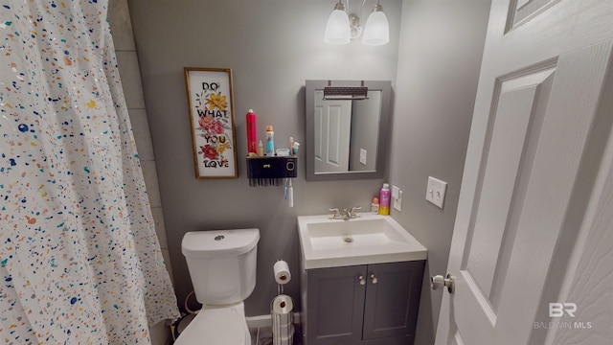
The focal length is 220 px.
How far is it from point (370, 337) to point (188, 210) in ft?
4.36

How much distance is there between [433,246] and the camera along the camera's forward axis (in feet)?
3.54

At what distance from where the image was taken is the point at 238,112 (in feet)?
4.38

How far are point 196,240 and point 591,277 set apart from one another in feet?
4.84

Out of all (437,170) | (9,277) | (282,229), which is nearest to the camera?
(9,277)

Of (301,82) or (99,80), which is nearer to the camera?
(99,80)

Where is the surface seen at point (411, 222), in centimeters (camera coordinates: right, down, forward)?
(60, 29, 127)

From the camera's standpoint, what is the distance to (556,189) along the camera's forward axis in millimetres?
407

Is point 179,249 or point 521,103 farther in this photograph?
point 179,249

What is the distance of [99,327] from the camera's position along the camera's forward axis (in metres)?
0.72

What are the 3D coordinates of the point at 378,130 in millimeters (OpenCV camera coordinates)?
(476, -274, 1457)

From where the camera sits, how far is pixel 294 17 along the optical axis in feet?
4.15

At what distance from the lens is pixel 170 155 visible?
1.35m

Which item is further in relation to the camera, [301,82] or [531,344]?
[301,82]

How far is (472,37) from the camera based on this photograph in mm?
818

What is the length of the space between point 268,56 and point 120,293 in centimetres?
131

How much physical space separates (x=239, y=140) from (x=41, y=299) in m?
1.00

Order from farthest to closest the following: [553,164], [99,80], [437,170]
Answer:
[437,170]
[99,80]
[553,164]

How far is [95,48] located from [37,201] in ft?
1.84

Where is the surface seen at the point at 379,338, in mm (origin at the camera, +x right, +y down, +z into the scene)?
(420, 952, 1269)

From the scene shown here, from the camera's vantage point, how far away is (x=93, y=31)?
2.53ft

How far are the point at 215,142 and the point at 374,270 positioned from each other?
1155 mm

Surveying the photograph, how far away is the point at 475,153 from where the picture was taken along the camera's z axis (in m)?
0.66
